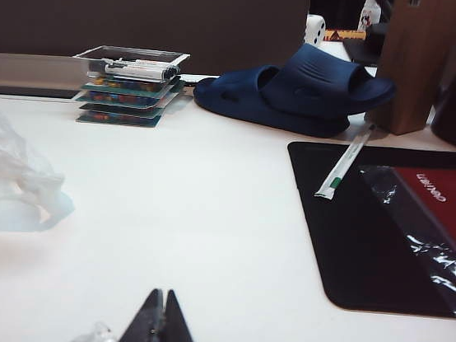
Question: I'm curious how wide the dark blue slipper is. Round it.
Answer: 9 cm

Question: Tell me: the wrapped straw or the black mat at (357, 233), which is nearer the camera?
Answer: The black mat

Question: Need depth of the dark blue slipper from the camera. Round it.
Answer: 55 cm

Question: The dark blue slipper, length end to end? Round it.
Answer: 14 cm

